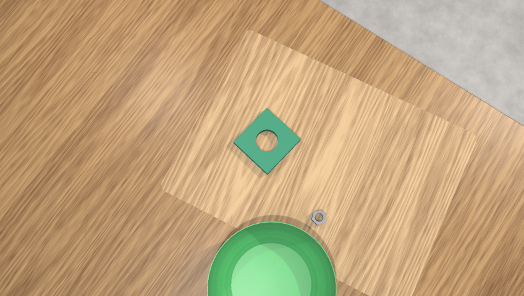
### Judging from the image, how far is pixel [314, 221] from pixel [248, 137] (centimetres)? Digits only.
15.9

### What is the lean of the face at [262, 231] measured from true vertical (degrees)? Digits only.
42

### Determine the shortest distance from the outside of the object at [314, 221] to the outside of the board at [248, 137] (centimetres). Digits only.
8.8

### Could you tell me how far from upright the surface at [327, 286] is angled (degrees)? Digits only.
35

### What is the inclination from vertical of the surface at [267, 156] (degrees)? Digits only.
90

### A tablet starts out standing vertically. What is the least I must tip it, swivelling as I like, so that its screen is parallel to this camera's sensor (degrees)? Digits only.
79

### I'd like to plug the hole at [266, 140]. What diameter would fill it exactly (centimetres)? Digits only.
3.4

